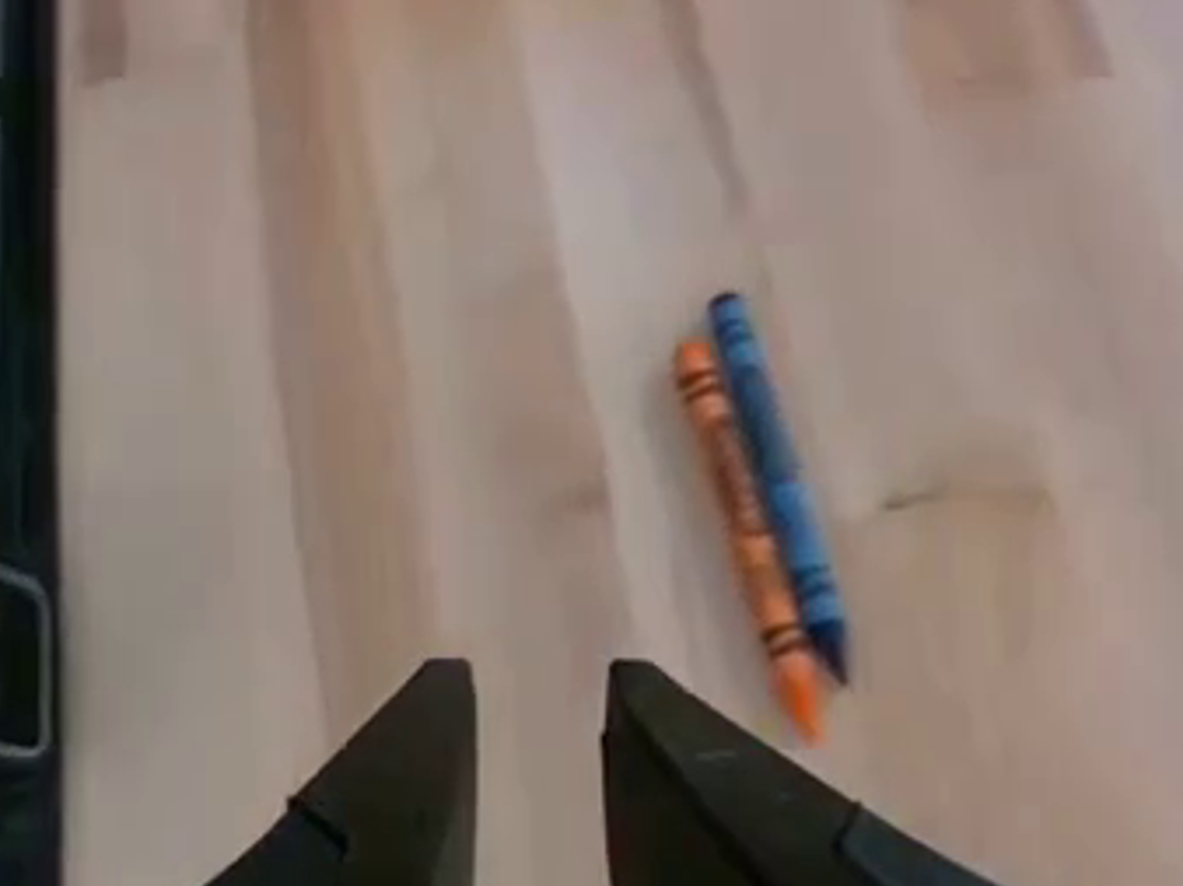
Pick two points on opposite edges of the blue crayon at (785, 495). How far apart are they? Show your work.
Actual size ≈ 9.0 cm
Edges: (723, 295), (843, 679)
Size in the image = sqrt((843 - 723)^2 + (679 - 295)^2) = 402 px
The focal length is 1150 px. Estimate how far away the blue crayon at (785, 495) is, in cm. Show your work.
Distance = focal length * actual size / size in the image = 1150 * 9.0 / 402 = 25.7 cm
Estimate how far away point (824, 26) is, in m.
0.284
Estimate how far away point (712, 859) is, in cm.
7.6
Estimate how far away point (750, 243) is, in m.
0.270
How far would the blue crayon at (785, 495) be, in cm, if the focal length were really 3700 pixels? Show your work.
Distance = focal length * actual size / size in the image = 3700 * 9.0 / 402 = 82.8 cm
